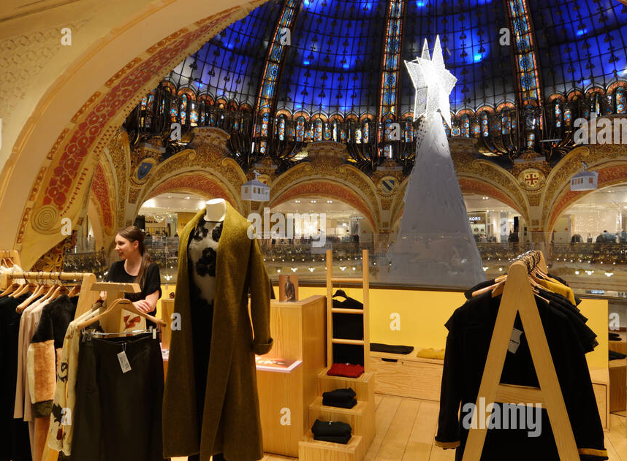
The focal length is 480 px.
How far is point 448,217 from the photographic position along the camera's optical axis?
348 inches

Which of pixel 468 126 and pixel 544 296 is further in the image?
pixel 468 126

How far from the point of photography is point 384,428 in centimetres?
435

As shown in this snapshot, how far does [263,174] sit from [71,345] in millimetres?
18546

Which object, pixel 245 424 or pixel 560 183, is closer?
pixel 245 424

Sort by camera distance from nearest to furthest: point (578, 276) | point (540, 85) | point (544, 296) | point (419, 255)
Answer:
point (544, 296) < point (419, 255) < point (578, 276) < point (540, 85)

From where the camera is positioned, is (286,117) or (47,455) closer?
(47,455)

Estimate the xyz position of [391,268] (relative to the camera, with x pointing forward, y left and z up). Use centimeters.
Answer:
(889, -142, -72)

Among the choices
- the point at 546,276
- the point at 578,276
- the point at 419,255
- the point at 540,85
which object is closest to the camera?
the point at 546,276

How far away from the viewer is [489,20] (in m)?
19.1

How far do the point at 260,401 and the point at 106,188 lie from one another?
1270 cm

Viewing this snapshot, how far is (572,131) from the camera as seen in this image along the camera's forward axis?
62.1ft

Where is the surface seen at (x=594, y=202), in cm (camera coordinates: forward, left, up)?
(2121, -1189, 115)

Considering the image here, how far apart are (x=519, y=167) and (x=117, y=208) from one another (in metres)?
15.6

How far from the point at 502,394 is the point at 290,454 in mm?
2439

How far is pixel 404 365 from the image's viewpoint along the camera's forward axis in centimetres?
526

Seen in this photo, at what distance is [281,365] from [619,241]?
1249cm

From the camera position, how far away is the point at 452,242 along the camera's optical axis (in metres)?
8.60

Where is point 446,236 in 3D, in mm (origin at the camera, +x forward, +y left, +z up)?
(8669, -2338, -124)

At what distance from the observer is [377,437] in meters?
4.15

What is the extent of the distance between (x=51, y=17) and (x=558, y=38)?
18013 millimetres

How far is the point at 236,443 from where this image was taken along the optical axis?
2175 mm

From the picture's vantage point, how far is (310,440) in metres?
3.65
